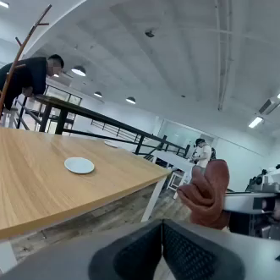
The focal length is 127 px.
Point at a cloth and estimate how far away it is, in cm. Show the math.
Location: (208, 190)
Opposite edges: (177, 194), (225, 194)
Size in pixels = 225 − 177 = 48 px
Physical size ≈ 7.1 cm
Distance from the camera = focal length × physical size / size in pixels = 127 × 7.1 / 48 = 18.8 cm
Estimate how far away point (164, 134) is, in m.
6.327
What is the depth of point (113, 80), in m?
5.695
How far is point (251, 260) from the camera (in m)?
0.044
